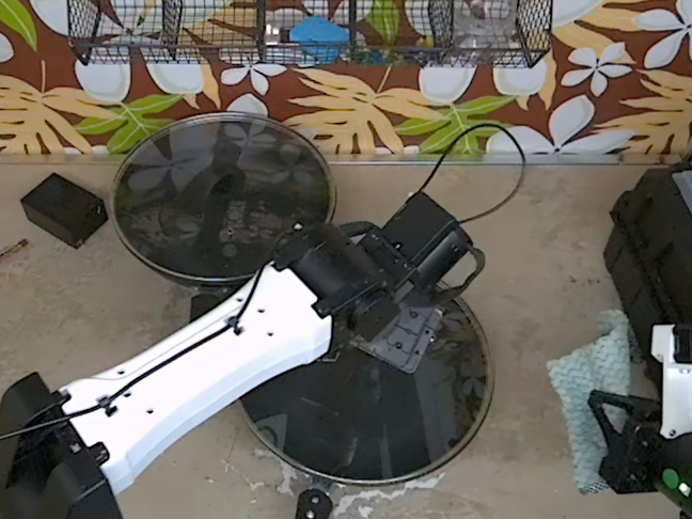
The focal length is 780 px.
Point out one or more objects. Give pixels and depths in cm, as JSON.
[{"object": "blue object in basket", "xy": [319, 37], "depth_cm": 96.0}, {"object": "small black battery box", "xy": [71, 214], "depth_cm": 110.9}, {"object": "glass lid on back pan", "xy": [202, 197], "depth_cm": 95.4}]
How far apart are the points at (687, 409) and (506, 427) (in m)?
0.339
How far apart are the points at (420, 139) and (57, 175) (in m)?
0.564
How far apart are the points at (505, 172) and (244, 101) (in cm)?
42.1
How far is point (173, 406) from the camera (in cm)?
48.5
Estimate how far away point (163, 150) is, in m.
1.215
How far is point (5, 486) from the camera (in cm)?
49.7
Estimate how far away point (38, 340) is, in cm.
103.0
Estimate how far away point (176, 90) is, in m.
1.176
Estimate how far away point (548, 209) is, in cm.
117.5
